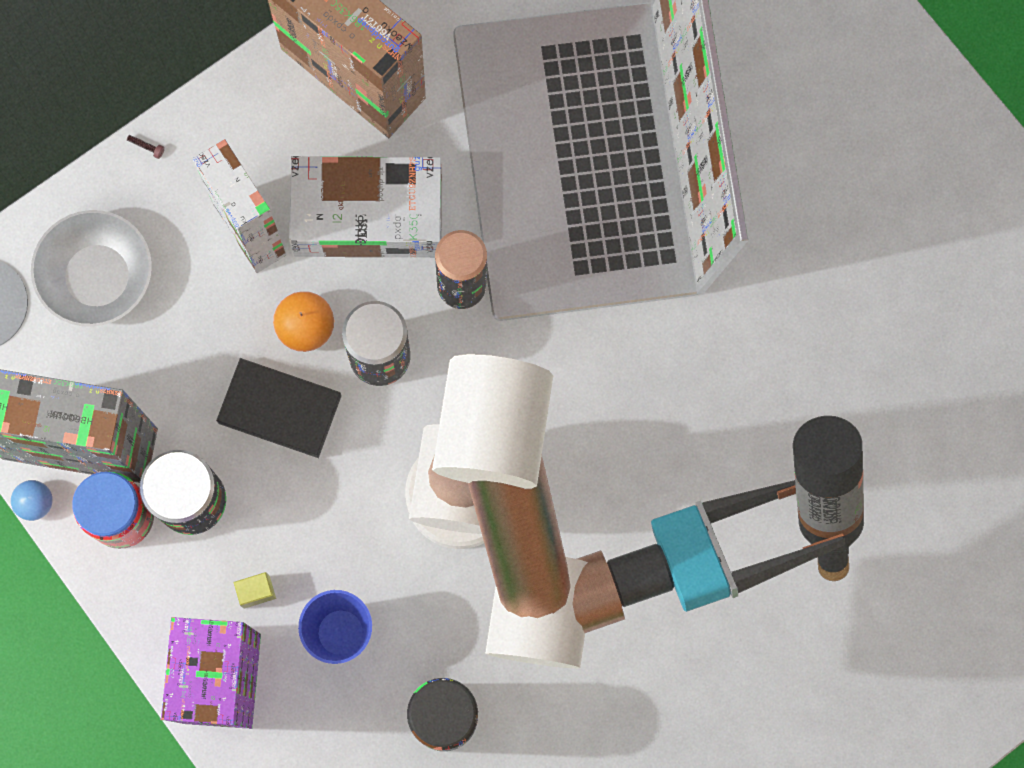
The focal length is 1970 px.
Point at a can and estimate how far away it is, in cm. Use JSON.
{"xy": [183, 492], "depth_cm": 197.6}
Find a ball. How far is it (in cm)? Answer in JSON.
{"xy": [31, 500], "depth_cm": 203.9}
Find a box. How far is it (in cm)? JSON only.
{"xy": [365, 206], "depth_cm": 208.3}
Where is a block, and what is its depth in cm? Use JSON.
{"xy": [254, 590], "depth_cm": 202.7}
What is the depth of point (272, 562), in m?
2.074
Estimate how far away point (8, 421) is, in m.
1.878
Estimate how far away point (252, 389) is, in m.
2.086
